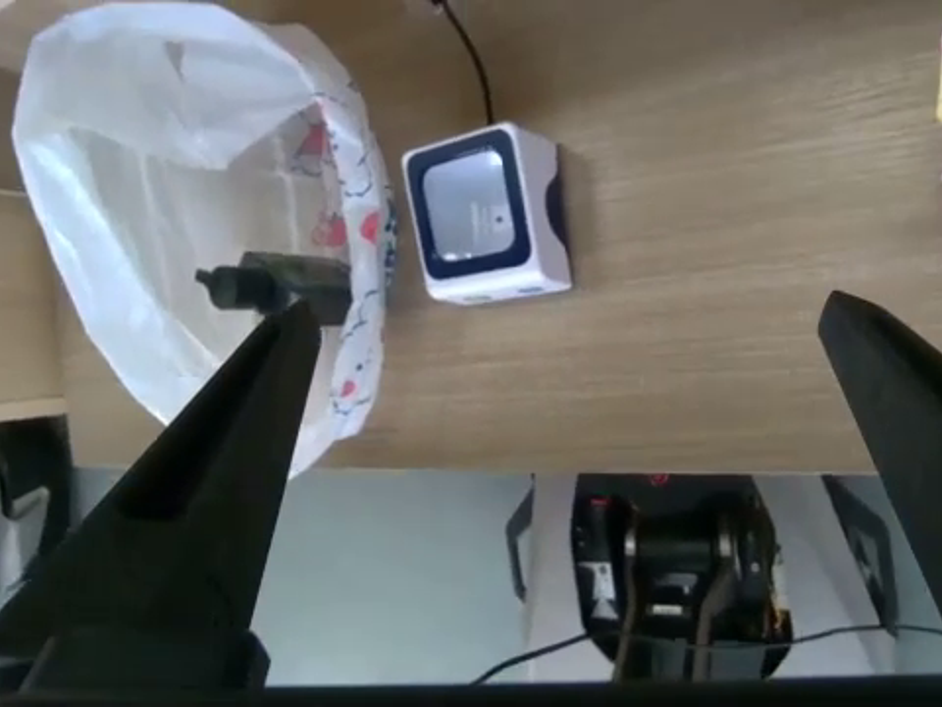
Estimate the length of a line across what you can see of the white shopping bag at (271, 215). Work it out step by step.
Physical span ≈ 22.7 cm
Edges: (65, 284), (386, 177)
Span in pixels = √((386 − 65)² + (284 − 177)²) = 338 px
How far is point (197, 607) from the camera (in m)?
0.077
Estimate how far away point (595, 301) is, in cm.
46.3
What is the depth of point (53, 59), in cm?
40.4
